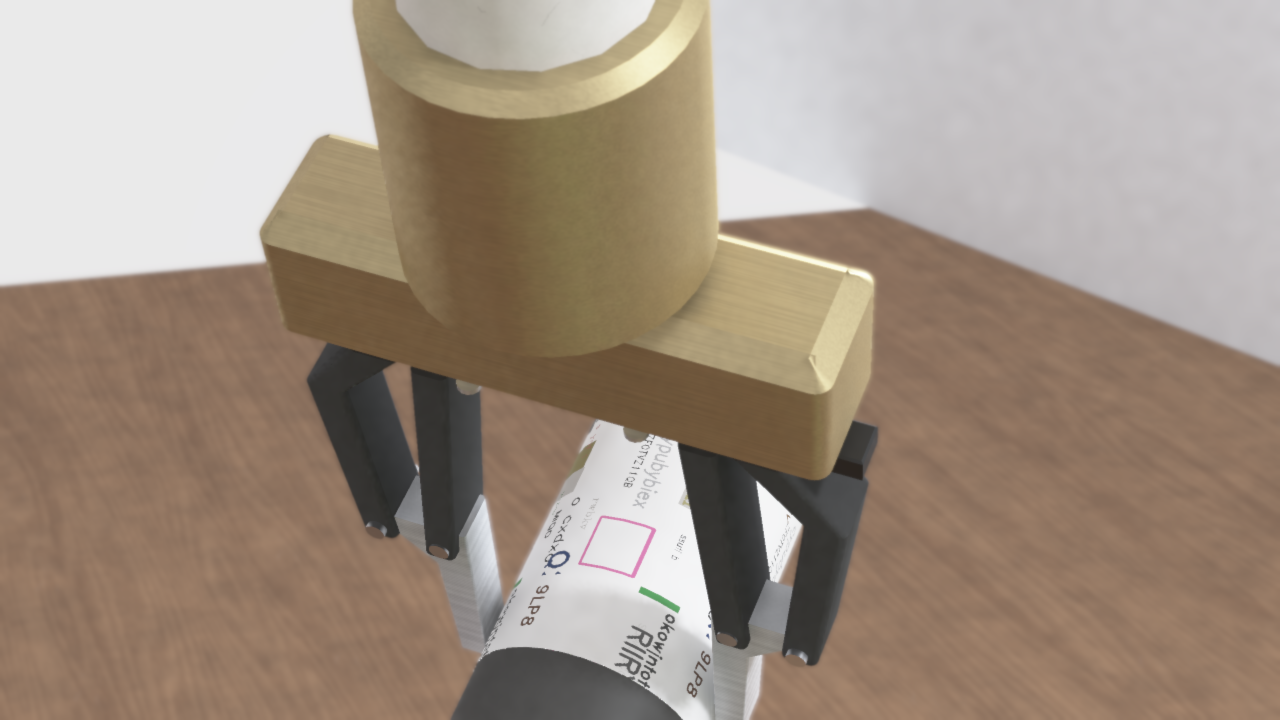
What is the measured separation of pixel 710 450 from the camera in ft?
1.502

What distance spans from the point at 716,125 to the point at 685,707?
4547 mm

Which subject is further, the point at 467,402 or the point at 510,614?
the point at 510,614

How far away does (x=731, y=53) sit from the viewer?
497.2 cm

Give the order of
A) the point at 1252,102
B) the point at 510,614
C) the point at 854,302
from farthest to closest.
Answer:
the point at 1252,102, the point at 510,614, the point at 854,302

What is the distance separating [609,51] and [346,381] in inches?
5.30

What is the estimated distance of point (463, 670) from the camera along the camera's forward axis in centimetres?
292.6

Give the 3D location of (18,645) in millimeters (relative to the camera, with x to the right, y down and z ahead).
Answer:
(-730, 335, 2959)

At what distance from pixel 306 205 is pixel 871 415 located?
328.3cm

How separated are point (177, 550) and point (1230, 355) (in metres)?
1.732

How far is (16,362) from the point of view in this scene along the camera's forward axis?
3838mm

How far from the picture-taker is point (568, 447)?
11.716ft

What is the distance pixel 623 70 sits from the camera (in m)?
0.386

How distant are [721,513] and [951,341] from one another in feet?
11.729

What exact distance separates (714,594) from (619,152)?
0.140m

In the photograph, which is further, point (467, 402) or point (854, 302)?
point (467, 402)

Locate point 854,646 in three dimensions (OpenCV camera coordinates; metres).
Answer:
(0.256, 0.342, 3.007)

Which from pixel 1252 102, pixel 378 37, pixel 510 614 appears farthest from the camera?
pixel 1252 102

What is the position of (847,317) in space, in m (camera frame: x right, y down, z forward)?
(0.036, -0.007, 0.440)

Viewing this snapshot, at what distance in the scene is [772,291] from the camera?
0.441 meters

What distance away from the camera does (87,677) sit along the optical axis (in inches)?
113.69

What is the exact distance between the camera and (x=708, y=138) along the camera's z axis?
418 mm
